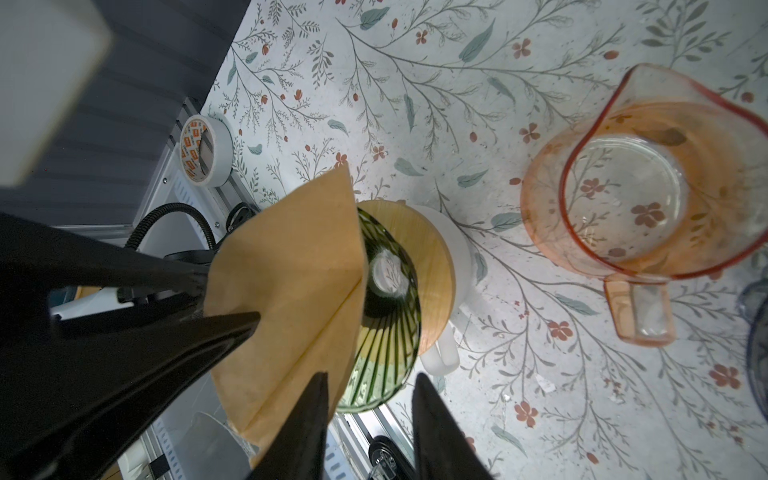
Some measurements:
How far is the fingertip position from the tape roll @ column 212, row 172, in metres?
roughly 0.371 m
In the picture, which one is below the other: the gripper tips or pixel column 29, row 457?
pixel column 29, row 457
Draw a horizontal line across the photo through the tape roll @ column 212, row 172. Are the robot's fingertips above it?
no
